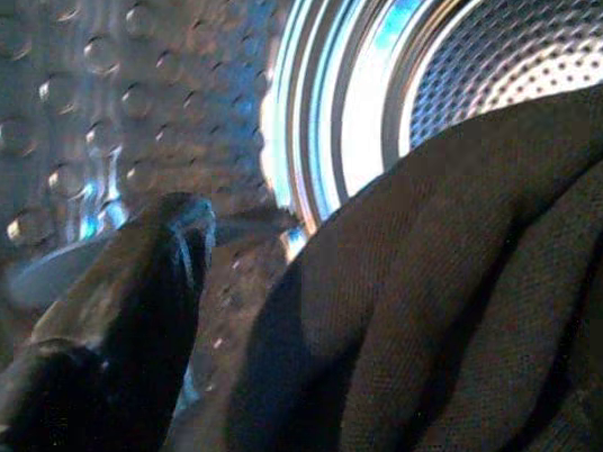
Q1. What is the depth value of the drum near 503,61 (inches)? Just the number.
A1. 18

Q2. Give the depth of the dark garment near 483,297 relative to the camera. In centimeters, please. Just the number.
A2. 8

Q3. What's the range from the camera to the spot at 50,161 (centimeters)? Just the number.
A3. 28

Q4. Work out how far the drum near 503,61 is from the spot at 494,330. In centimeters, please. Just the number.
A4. 46

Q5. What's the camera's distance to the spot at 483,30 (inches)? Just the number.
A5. 18

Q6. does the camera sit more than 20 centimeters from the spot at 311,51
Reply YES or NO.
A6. YES.

